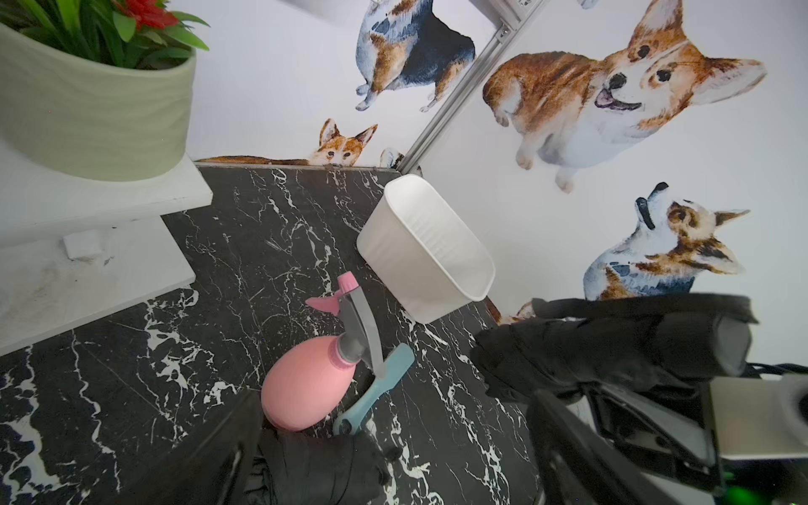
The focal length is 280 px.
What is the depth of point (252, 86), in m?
0.42
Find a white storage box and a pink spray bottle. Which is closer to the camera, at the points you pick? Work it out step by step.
White storage box: at (419, 248), depth ≈ 44.3 cm
Pink spray bottle: at (307, 383), depth ≈ 27.2 cm
Comparison: 27.2 < 44.3
Closer to the camera: pink spray bottle
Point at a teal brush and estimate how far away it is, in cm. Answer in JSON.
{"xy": [400, 360], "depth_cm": 43.8}
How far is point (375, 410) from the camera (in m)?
0.40
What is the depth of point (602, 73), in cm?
54.4
